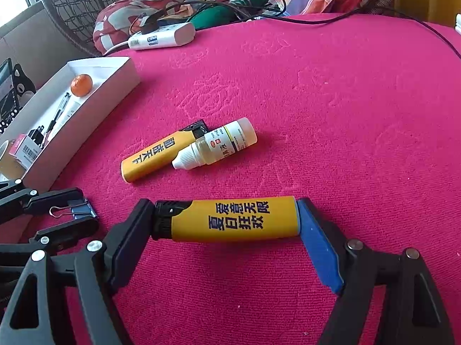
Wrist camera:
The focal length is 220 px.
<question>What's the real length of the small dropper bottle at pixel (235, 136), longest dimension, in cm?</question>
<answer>6.2 cm</answer>
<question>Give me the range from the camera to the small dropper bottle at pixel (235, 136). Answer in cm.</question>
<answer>14.9 cm</answer>
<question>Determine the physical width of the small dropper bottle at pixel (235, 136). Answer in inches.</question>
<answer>0.8 in</answer>
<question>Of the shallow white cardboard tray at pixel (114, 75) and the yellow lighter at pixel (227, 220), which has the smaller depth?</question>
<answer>The yellow lighter</answer>
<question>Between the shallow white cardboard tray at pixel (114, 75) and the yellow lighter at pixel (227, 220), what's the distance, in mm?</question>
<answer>225 mm</answer>
